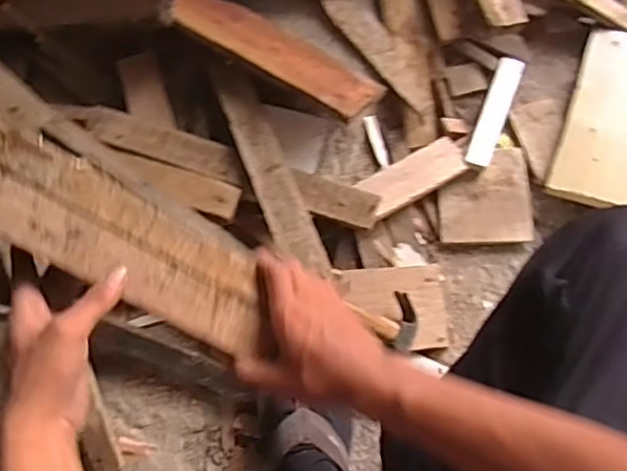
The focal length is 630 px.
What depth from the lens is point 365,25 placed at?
875 millimetres

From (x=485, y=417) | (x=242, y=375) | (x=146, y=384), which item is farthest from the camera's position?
(x=146, y=384)

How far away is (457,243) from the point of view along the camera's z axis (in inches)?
32.21

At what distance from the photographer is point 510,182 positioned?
32.62 inches

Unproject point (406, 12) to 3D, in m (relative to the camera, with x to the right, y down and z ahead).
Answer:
(0.130, -0.312, 0.879)

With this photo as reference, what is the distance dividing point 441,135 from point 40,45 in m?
0.541

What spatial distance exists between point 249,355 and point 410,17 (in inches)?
22.70

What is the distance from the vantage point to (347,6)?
87.9cm

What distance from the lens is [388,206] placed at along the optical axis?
782 mm

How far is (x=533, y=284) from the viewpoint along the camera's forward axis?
54.9 cm

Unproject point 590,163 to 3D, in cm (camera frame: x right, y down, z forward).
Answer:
(35.6, -9.2, 80.8)

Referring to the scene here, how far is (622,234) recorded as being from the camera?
0.520 meters

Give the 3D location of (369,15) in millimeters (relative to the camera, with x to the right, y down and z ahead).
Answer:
(79, -309, 884)

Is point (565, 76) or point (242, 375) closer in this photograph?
point (242, 375)

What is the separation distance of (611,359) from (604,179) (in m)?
0.368

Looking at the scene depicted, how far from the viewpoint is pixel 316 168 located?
819mm

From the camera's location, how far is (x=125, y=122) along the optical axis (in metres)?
0.817

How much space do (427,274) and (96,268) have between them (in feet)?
1.463

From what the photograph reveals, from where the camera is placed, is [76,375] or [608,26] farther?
[608,26]

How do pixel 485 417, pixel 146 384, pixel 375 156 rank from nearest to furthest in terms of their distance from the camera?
pixel 485 417 < pixel 146 384 < pixel 375 156

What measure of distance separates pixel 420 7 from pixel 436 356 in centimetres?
47.7

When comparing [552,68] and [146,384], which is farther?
[552,68]

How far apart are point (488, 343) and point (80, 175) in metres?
0.386
